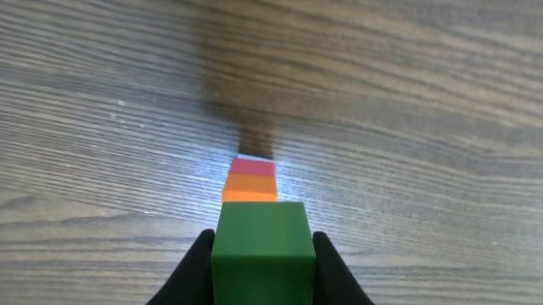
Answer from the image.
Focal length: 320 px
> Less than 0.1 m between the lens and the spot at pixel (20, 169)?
no
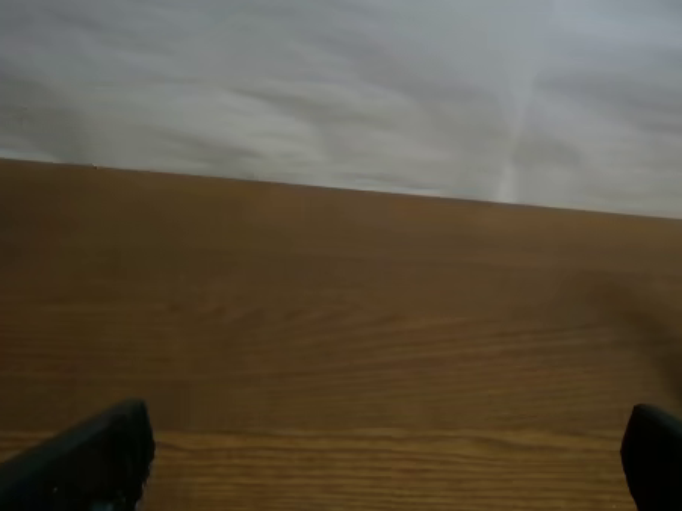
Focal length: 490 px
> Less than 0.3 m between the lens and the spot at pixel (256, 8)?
no
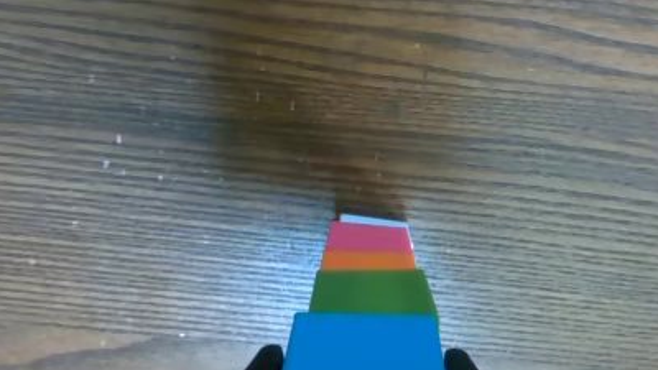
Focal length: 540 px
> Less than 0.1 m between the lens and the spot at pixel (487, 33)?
no
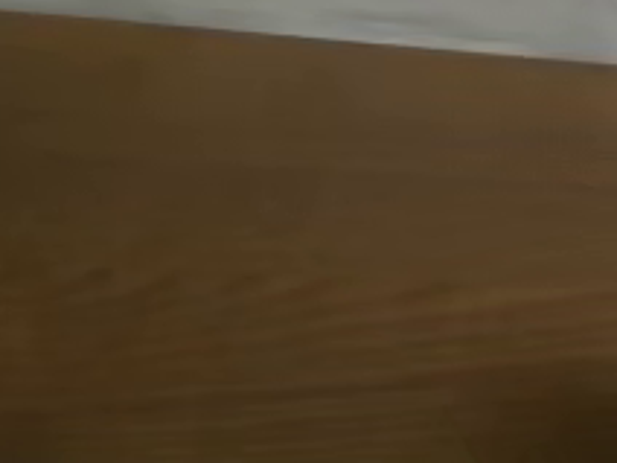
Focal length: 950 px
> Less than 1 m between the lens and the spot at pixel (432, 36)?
yes
